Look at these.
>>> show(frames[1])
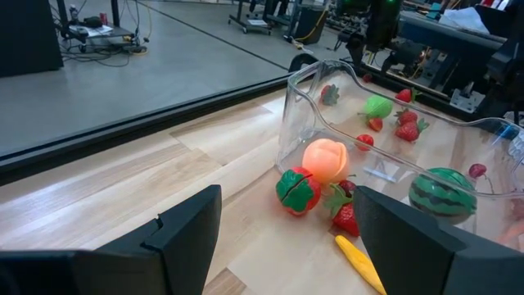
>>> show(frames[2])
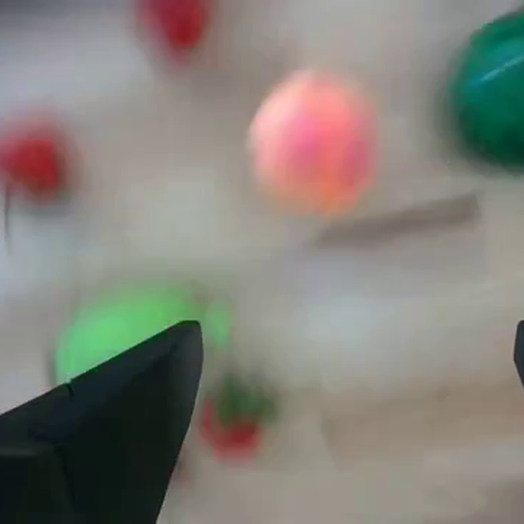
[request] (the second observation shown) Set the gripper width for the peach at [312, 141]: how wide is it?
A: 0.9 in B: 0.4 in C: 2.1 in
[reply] C: 2.1 in
